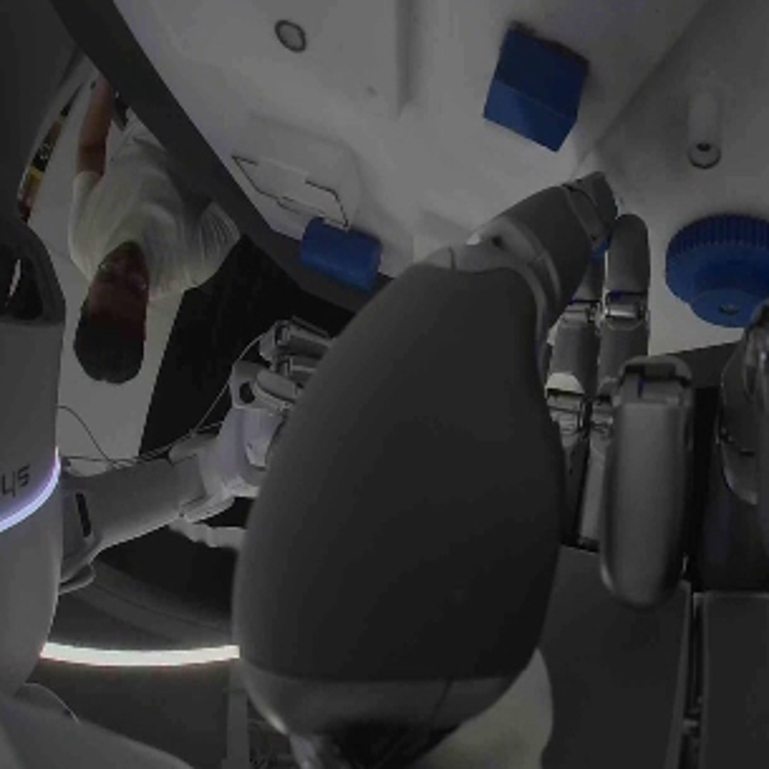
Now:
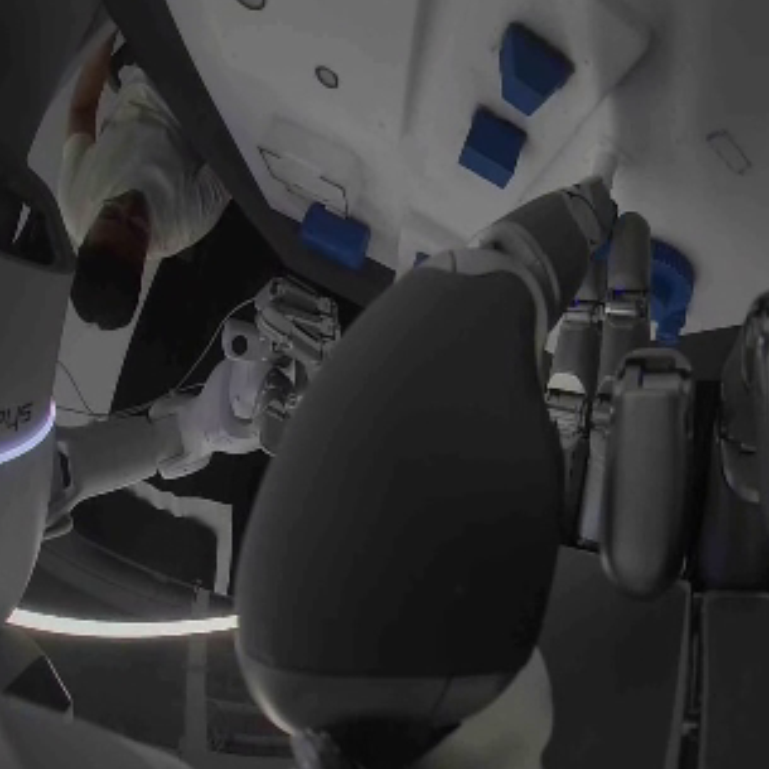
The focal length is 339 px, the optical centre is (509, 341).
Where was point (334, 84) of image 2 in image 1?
[301, 45]
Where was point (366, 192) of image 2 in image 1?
[368, 196]
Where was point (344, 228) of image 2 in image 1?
[348, 243]
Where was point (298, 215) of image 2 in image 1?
[298, 233]
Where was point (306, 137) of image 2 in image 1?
[286, 134]
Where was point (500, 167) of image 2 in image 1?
[553, 116]
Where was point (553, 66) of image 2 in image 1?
out of view
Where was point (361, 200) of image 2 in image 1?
[363, 206]
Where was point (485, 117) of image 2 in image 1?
[522, 40]
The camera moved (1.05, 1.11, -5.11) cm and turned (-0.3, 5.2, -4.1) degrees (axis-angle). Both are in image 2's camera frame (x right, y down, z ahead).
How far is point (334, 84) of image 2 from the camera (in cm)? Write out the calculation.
Match in image 1: (301, 45)
Lens distortion: too large to triangulate
Depth ≈ 12.8 cm
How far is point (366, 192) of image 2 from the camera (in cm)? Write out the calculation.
Match in image 1: (368, 196)
Lens distortion: too large to triangulate
Depth ≈ 22.9 cm
